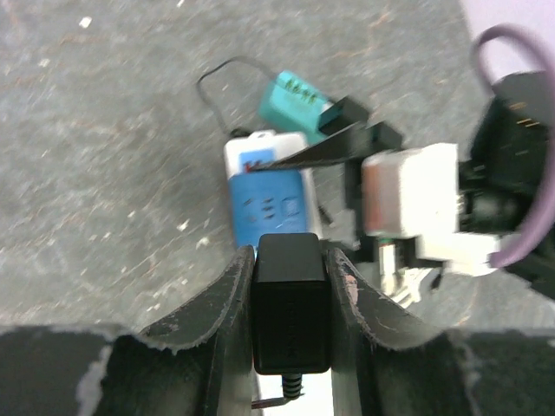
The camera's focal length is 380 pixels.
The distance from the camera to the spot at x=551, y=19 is 588 millimetres.
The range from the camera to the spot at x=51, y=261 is 303 millimetres.
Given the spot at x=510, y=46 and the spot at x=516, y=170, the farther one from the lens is the spot at x=510, y=46.
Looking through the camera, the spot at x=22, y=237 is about 297 millimetres away.
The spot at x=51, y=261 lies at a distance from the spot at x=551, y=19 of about 775 millimetres.
